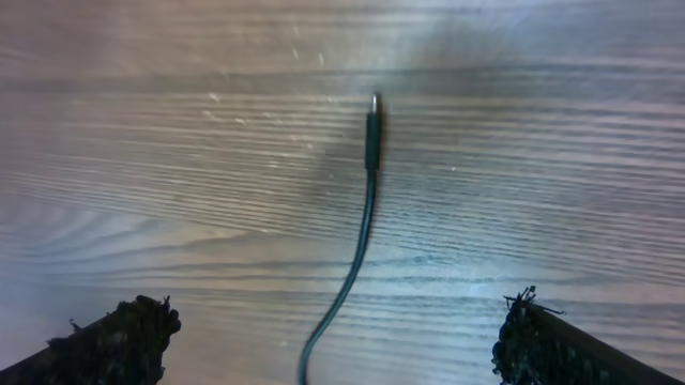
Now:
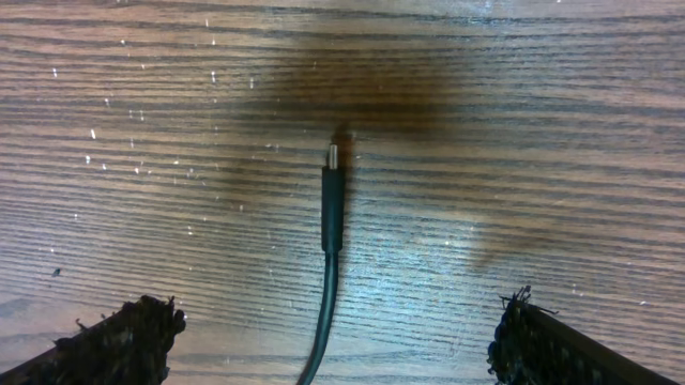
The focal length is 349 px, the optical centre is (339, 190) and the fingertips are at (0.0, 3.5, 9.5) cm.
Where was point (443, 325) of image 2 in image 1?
[452, 234]
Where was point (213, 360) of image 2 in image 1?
[282, 266]
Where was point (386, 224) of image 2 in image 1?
[410, 155]
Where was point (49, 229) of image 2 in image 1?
[177, 166]
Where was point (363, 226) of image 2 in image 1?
[394, 157]
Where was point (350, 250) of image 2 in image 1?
[385, 175]
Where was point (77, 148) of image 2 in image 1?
[202, 107]
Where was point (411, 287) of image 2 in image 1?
[428, 203]
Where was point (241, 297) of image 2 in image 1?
[305, 215]
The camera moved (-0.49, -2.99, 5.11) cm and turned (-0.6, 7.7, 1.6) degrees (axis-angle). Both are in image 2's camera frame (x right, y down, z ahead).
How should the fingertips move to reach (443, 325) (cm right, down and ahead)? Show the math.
Match in image 1: (452, 234)
Lens distortion: small
Corrected for the turn = (452, 234) rotated by (0.6, -7.7, -1.6) degrees = (403, 226)
Disparity in y = 226 - 325 = -99 px
Pixels from centre = 226 - 190 = 36 px
Depth = (focal length · move down - pixels from centre · move ahead) / disparity = (349 · (-2.99) - 36 · 5.11) / (-99) = (-1043.51 - 183.96) / (-99) = -1227.47 / (-99) = 12.4 cm
Right of the camera = (x - centre x) · depth / focal length = (443 - 339) · 12.4 / 349 = 3.7 cm
Down from the camera = (y - centre y) · depth / focal length = (325 - 190) · 12.4 / 349 = 4.8 cm
Offset = (right, down, depth) - fingertips = (3.7, 4.8, 12.4) - (0.0, 3.5, 9.5) = (3.7, 1.3, 2.9) cm
If I closed now, would that point be between the fingertips? no
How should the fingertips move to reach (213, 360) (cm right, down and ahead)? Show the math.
Match in image 1: (282, 266)
Lens distortion: small
Corrected for the turn = (282, 266) rotated by (0.6, -7.7, -1.6) degrees = (235, 267)
Disparity in y = 267 - 360 = -93 px
Pixels from centre = 267 - 190 = 77 px
Depth = (focal length · move down - pixels from centre · move ahead) / disparity = (349 · (-2.99) - 77 · 5.11) / (-93) = (-1043.51 - 393.47) / (-93) = -1436.98 / (-93) = 15.5 cm
Right of the camera = (x - centre x) · depth / focal length = (213 - 339) · 15.5 / 349 = -5.6 cm
Down from the camera = (y - centre y) · depth / focal length = (360 - 190) · 15.5 / 349 = 7.6 cm
Offset = (right, down, depth) - fingertips = (-5.6, 7.6, 15.5) - (0.0, 3.5, 9.5) = (-5.6, 4.1, 6.0) cm
If I closed now, would that point be between the fingertips? no
